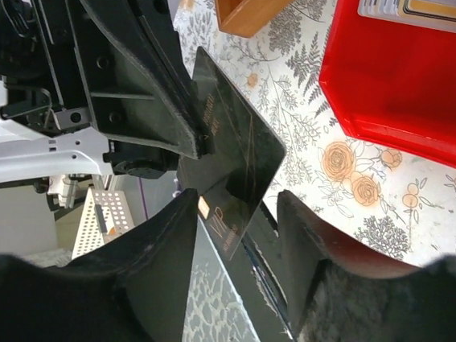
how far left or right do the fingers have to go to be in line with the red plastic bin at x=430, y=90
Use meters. Right 0.152 meters.
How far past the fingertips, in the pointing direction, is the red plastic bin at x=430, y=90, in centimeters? About 13.1 centimeters.
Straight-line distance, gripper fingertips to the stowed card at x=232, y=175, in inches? About 0.4 inches.
